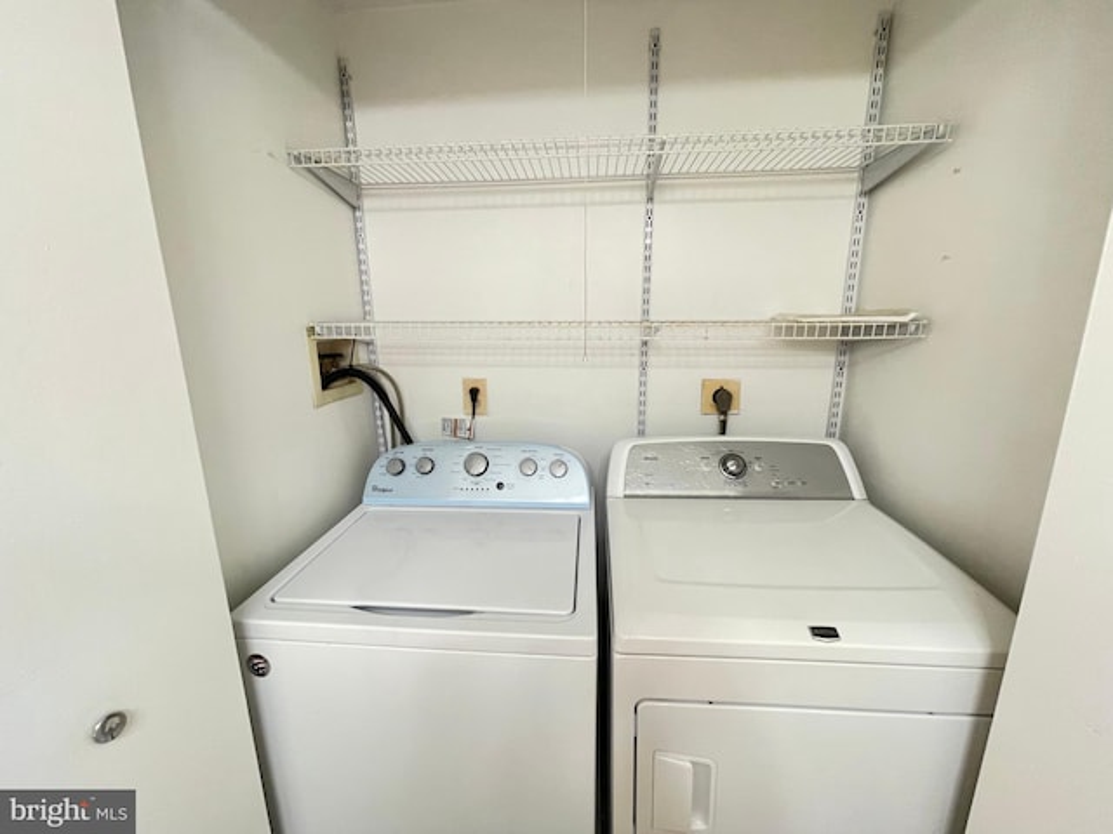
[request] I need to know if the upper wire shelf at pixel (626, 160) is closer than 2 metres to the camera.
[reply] Yes
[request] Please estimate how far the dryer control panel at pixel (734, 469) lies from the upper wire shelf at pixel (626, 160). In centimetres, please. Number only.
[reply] 80.2
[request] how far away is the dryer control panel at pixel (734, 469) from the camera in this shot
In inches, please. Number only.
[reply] 47.9
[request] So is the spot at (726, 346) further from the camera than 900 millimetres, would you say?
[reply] Yes
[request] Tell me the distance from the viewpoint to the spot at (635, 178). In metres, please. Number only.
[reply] 1.299
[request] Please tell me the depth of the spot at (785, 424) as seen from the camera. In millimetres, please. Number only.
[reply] 1403
